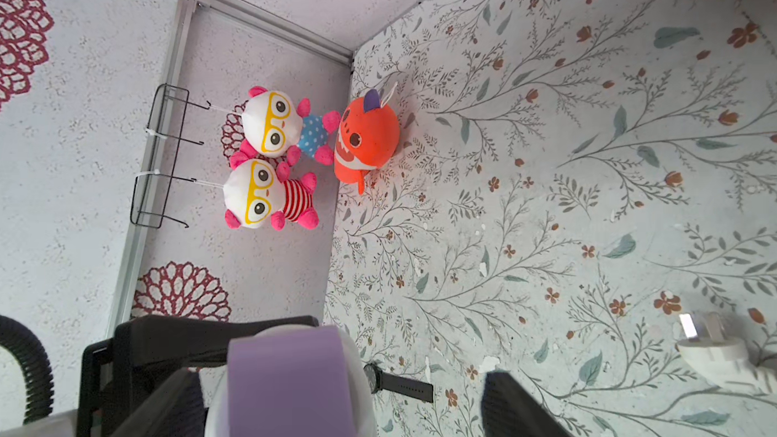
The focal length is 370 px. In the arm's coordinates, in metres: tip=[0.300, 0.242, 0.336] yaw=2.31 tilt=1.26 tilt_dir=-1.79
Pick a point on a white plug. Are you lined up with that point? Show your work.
White plug: at (715, 353)
Where the gripper would land if lowered straight down: (343, 395)
Error right in the picture ≈ -0.014 m (measured in the arm's xy plane; from this camera angle, the point appears right of the landing spot)
Error up in the picture ≈ 0.016 m
Picture right, in the arm's axes = (cos(yaw), sin(yaw)) = (cos(2.31), sin(2.31)) = (-0.674, 0.739)
Picture up, in the arm's axes = (-sin(yaw), cos(yaw)) = (-0.739, -0.674)
Move = error right × picture right + error up × picture up = -0.014 × (-0.674, 0.739) + 0.016 × (-0.739, -0.674) = (-0.002, -0.021) m
Target = tip + move = (0.300, 0.242) + (-0.002, -0.021) = (0.298, 0.221) m
Length of the move = √((-0.002)² + (-0.021)²) = 0.021 m
Lined up (within 0.02 m)? 0.021 ≥ 0.02, so no
